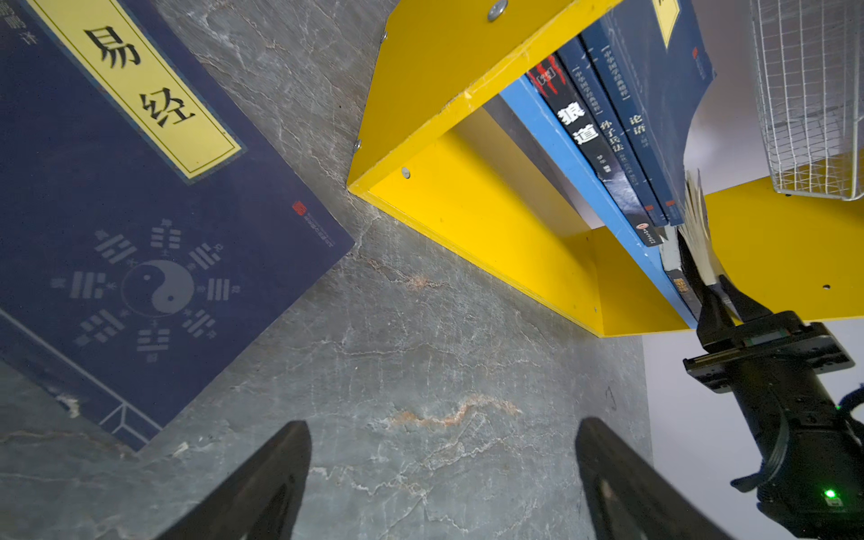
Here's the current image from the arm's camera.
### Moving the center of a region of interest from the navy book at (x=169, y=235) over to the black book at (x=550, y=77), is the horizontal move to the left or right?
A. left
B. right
B.

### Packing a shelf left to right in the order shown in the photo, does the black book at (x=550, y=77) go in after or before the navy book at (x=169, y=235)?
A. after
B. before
A.

